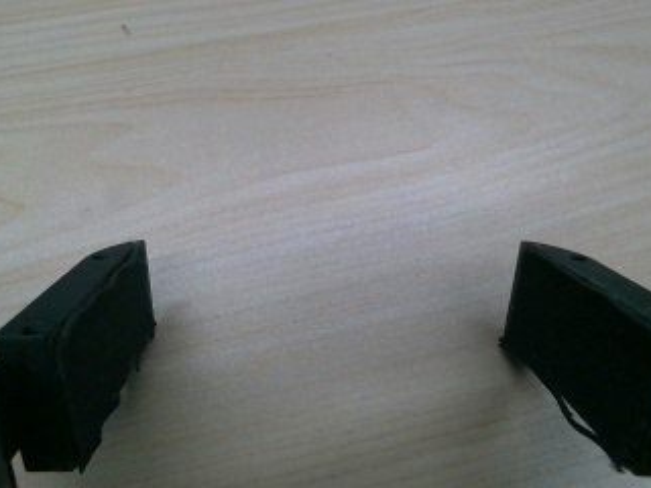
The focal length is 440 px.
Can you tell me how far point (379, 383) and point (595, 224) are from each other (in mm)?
72

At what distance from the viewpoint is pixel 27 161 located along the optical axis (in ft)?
0.393

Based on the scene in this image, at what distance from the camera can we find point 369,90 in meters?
0.140

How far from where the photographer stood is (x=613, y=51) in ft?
0.503

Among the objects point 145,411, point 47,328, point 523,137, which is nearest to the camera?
point 47,328

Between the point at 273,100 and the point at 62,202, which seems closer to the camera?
the point at 62,202

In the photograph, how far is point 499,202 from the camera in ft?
0.402

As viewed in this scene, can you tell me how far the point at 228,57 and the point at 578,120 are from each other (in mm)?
110

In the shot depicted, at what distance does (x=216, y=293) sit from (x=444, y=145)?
77 mm

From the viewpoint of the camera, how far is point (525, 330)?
3.47 inches

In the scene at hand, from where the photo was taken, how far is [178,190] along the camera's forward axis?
119 mm

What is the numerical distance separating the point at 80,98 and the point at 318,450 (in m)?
0.123

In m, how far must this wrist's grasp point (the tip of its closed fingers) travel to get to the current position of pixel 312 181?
0.026

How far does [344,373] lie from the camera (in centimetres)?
9.9

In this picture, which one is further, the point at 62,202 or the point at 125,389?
the point at 62,202

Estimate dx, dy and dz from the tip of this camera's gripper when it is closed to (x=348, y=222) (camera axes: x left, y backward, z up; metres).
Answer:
(-0.005, -0.003, 0.013)

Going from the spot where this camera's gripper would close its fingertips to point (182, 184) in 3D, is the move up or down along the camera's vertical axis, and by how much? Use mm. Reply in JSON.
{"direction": "up", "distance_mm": 24}

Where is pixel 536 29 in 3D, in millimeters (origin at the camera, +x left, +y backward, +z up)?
(-72, -157, 74)

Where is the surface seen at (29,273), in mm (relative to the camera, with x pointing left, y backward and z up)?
(74, -105, -7)

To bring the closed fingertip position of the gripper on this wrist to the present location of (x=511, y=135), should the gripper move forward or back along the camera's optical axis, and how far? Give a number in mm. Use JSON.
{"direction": "forward", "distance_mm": 20}

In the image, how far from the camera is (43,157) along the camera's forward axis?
0.396 ft

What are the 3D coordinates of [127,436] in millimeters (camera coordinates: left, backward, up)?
(42, -90, -41)

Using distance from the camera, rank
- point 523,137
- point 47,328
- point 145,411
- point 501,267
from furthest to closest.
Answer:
point 523,137, point 501,267, point 145,411, point 47,328

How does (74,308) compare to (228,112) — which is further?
(228,112)

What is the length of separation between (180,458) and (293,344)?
34 millimetres

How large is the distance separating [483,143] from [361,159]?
3.6cm

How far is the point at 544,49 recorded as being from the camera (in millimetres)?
152
